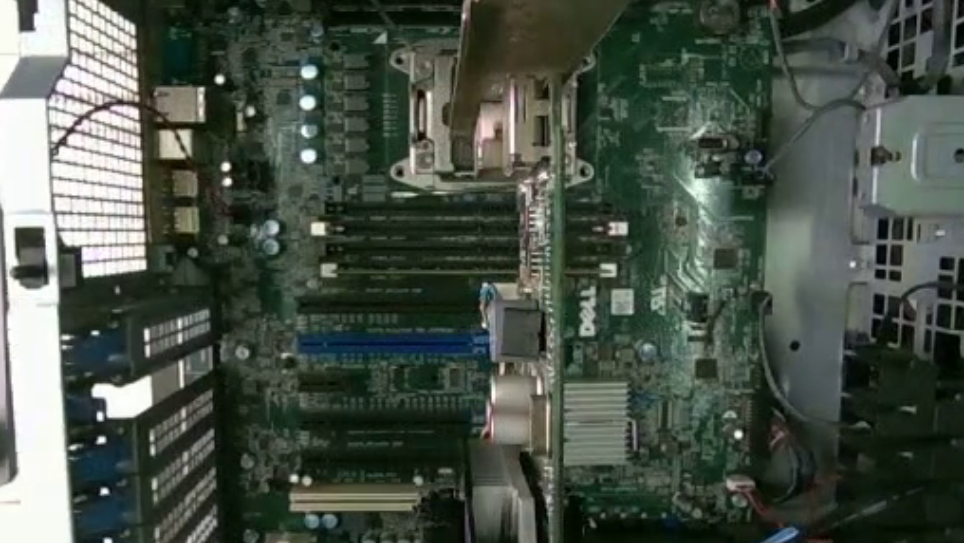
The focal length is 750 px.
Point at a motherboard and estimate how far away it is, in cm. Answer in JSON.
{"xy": [357, 276], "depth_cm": 38.5}
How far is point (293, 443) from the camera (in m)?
0.396
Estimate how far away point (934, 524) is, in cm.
32.5
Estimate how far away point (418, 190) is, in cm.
38.1
